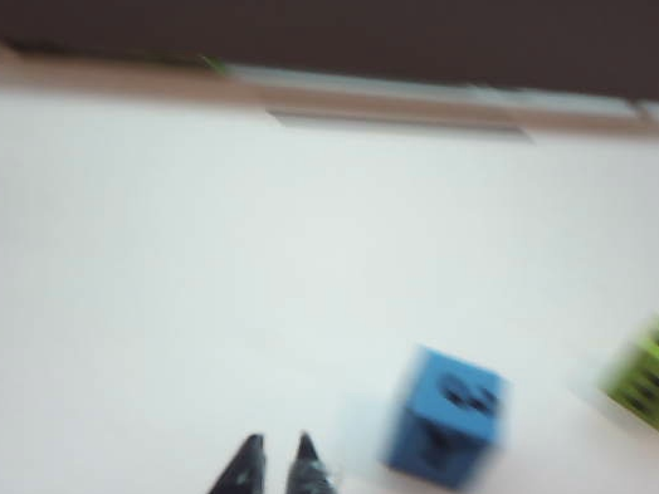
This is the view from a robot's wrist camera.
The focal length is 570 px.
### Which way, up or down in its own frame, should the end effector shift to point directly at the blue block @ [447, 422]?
It's down.

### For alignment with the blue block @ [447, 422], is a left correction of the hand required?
No

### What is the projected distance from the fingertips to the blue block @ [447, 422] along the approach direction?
0.153 m ahead.

